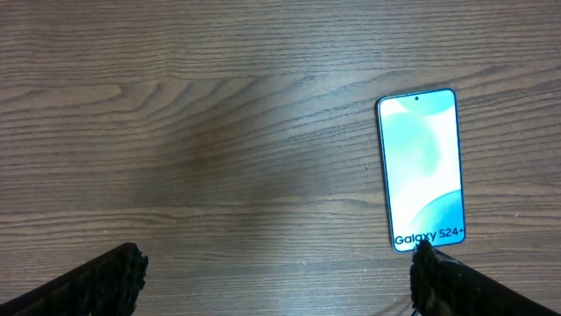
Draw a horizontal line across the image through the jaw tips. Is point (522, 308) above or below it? Below.
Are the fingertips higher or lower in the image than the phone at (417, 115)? Lower.
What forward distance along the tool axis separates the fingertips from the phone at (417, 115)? 0.192 m.
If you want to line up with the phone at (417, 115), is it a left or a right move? Right.
